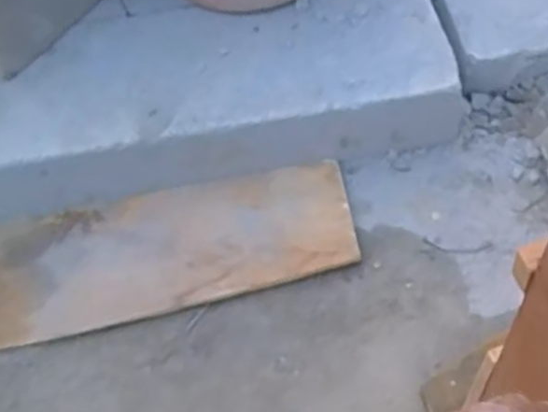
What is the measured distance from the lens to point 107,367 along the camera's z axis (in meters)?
0.74

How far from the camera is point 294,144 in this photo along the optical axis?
31.83 inches

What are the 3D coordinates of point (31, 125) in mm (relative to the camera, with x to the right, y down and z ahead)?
(-249, -85, 782)

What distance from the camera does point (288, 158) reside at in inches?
32.49

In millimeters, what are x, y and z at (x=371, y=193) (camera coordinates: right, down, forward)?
(112, -15, 815)

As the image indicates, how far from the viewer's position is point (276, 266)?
2.510 ft

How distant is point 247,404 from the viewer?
70.0cm

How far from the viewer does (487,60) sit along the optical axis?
0.84 metres

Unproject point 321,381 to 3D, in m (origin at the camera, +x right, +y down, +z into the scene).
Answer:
(0.048, 0.167, 0.708)

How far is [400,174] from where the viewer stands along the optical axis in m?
0.84

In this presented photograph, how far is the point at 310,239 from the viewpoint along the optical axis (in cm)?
77.7

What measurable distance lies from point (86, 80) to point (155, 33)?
100 millimetres

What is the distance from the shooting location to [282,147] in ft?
2.65

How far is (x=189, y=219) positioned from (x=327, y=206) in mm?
149

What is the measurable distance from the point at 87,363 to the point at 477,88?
0.53m
